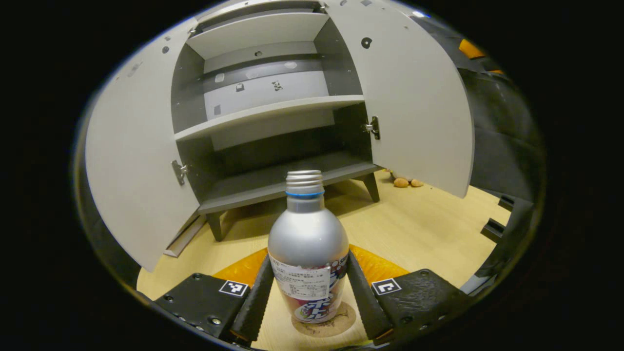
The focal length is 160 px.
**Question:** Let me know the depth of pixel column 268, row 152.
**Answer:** 53 centimeters

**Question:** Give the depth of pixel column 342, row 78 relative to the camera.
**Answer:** 38 centimeters

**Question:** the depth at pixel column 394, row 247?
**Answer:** 24 centimeters

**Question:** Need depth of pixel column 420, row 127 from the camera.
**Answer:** 19 centimeters

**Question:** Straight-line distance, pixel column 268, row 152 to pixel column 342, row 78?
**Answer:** 38 centimeters

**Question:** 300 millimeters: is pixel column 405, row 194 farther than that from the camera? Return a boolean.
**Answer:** True

